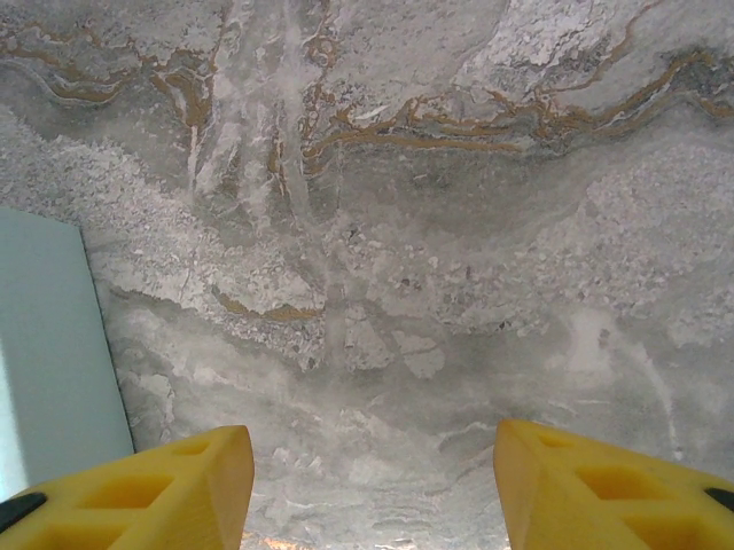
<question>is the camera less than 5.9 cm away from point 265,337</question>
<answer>nope</answer>
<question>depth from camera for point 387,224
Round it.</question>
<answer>14 cm</answer>
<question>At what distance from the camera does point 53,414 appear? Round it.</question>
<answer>13 cm</answer>
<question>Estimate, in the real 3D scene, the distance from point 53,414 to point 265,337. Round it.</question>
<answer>6 cm</answer>
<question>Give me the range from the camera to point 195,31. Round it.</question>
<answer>16 cm</answer>
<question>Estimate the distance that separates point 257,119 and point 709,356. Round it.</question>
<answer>15 cm</answer>
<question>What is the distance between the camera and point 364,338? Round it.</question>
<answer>14 cm</answer>
